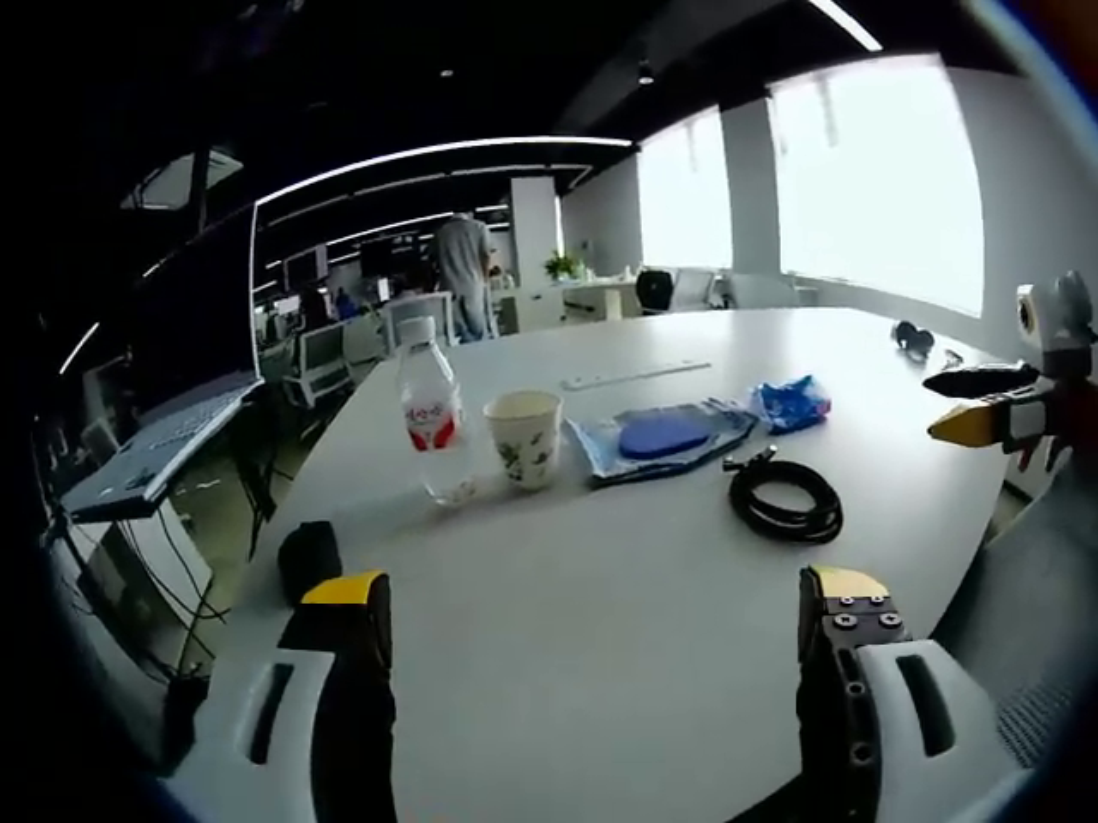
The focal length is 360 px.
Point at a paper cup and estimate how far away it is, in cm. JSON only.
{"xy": [517, 432], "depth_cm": 31.4}
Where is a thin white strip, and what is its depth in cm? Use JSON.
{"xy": [546, 138], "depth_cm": 336.6}
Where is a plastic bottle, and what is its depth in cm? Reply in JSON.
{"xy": [433, 415], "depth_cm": 29.0}
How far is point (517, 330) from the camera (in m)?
3.249
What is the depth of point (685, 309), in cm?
259.0
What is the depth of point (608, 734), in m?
0.136
